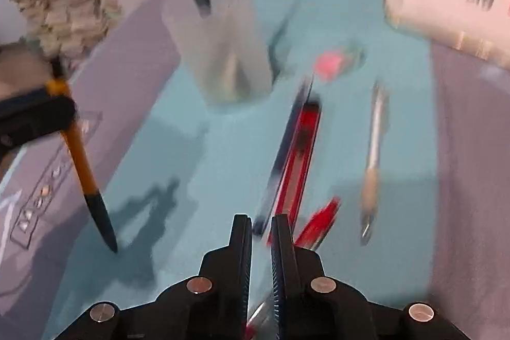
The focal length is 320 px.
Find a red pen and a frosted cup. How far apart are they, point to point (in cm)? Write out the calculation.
Red pen: pixel (316, 230), depth ~ 19.0 cm
Frosted cup: pixel (221, 49), depth ~ 22.2 cm
Difference in the image plane ~ 13.7 cm
Depth difference = 22.2 - 19.0 = 3.2 cm
Distance = sqrt(difference in the image plane**2 + depth difference**2) = sqrt(13.7**2 + 3.2**2) = 14.1 cm
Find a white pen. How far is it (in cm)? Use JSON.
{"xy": [379, 93], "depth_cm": 24.5}
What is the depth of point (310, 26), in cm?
32.1
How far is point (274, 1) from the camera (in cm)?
37.1
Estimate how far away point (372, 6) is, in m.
0.324
